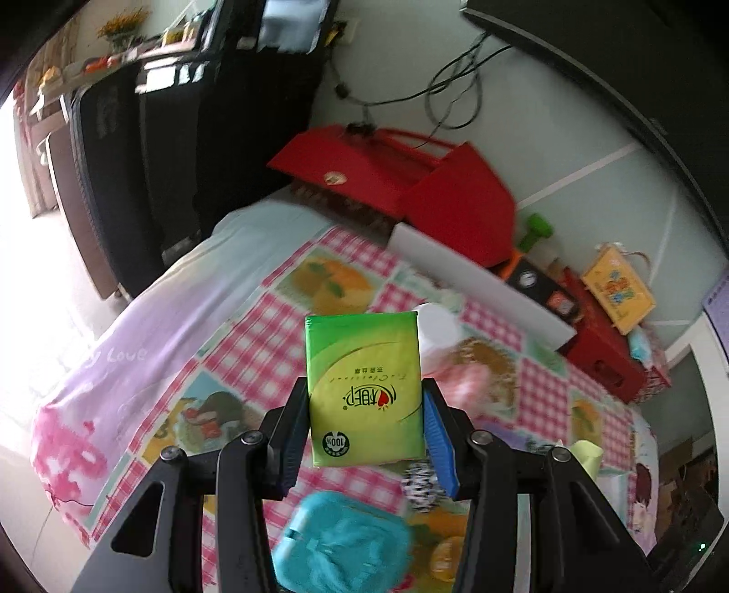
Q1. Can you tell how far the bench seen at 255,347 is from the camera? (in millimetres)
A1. 280mm

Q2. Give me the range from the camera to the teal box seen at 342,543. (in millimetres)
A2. 127mm

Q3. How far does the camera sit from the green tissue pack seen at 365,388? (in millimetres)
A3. 102mm

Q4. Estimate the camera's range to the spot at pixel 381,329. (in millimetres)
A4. 107mm

